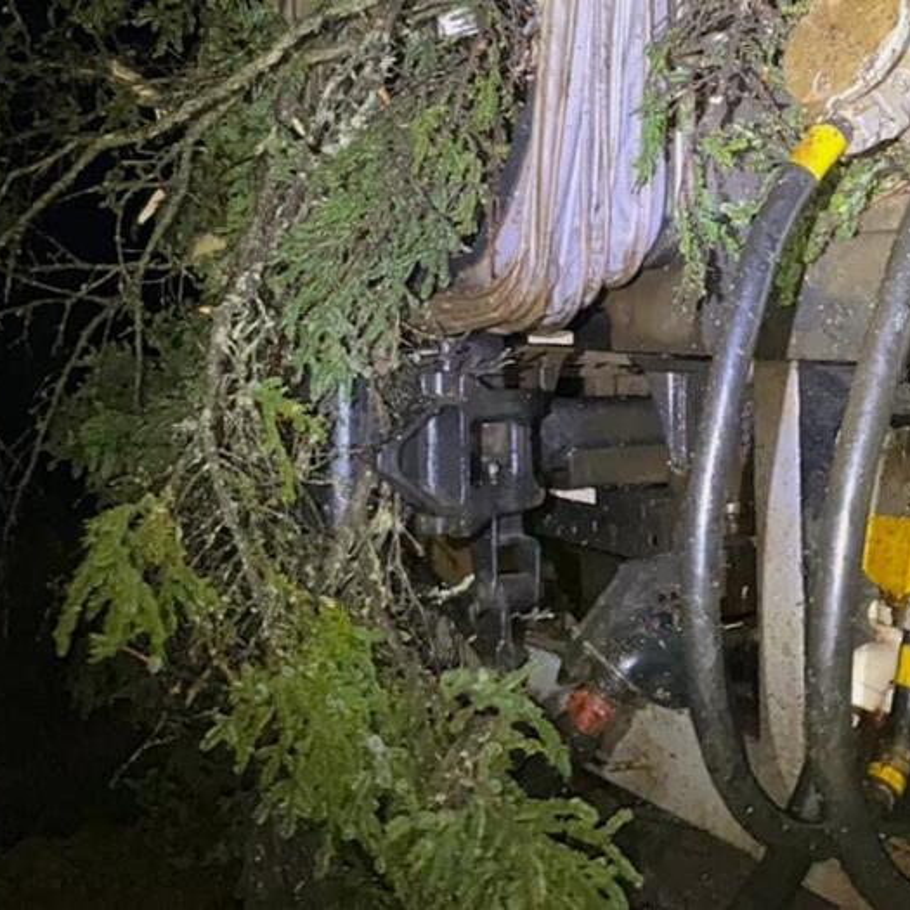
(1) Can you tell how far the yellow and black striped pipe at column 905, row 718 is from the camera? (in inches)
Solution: Roughly 73.6 inches from the viewpoint.
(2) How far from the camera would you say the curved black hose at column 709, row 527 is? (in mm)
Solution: About 1582 millimetres.
